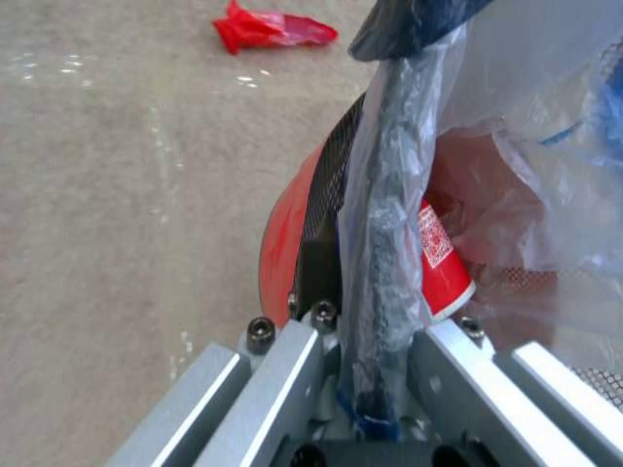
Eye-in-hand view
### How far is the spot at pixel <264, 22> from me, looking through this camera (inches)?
21.1 in.

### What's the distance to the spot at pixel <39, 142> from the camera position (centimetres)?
38.8 cm.

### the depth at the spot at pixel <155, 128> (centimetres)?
44.9 cm.

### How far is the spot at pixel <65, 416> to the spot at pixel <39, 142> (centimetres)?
24.9 cm.

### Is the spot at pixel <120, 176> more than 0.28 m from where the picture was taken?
Yes.

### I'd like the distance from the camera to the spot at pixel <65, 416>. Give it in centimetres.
32.4 cm.

